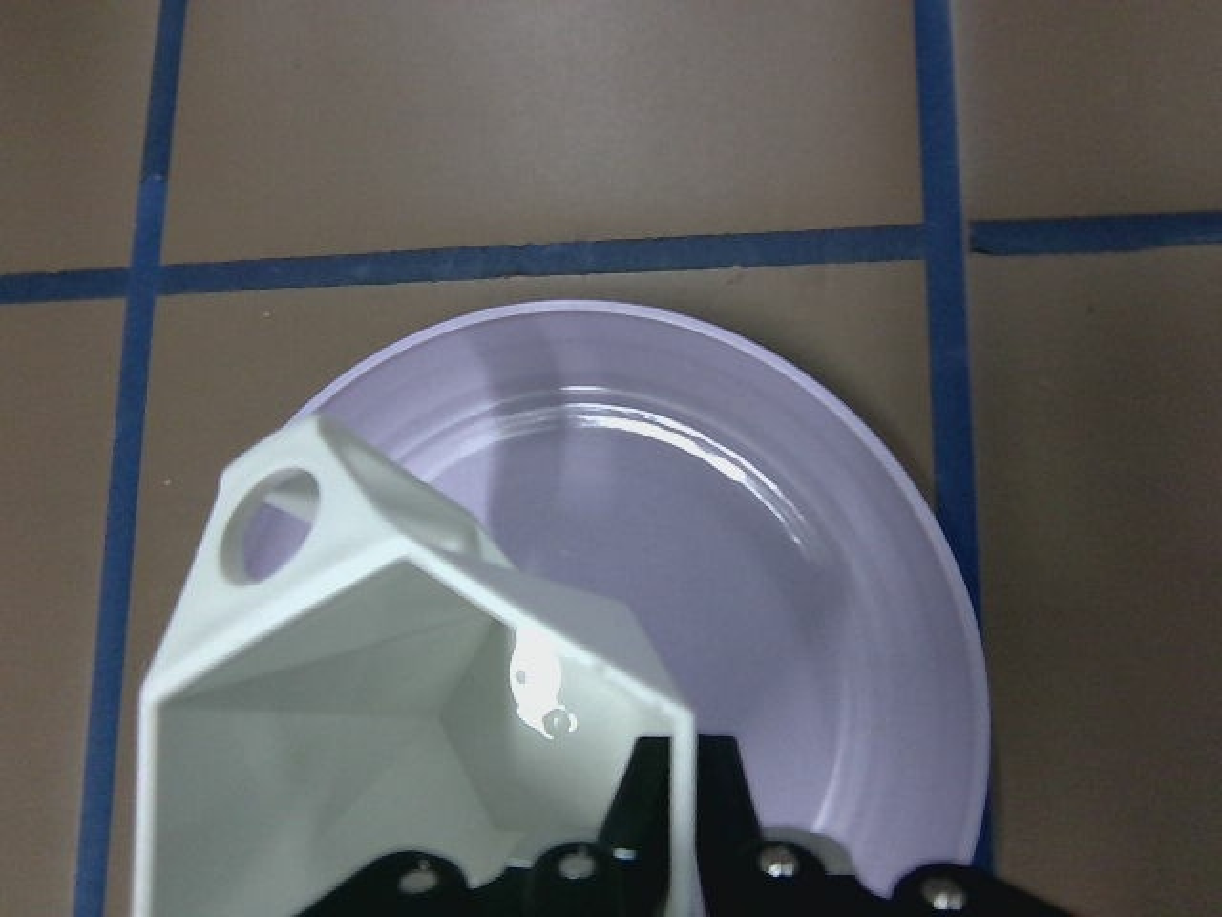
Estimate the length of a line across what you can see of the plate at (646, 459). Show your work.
Real size ≈ 16.2 cm
Opposite edges: (470, 316), (986, 776)
Size in the image = √((986 - 470)² + (776 - 316)²) = 691 px
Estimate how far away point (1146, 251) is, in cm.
22.9
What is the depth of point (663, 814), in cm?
12.8
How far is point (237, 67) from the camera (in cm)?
27.9
